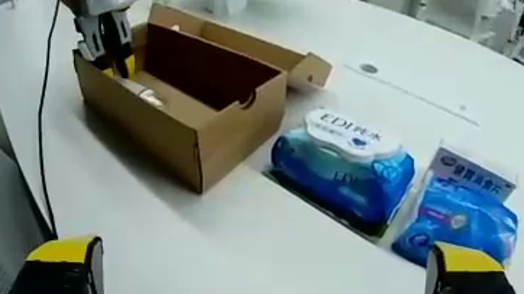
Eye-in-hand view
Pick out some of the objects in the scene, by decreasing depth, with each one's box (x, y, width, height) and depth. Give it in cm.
brown cardboard box: [74, 6, 256, 187]; 44.5 cm
blue plastic package: [271, 109, 144, 126]; 28.7 cm
blue plastic package: [392, 177, 126, 89]; 23.8 cm

